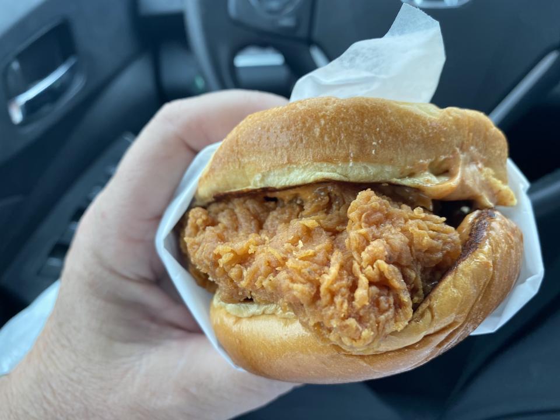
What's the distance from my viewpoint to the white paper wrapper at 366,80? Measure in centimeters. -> 25.9
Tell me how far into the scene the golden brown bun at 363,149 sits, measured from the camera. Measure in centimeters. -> 22.4
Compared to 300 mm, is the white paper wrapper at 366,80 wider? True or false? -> false
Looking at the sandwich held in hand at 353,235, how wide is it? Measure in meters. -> 0.107
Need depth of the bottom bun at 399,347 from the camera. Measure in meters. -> 0.219
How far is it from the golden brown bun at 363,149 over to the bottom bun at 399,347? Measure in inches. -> 2.5
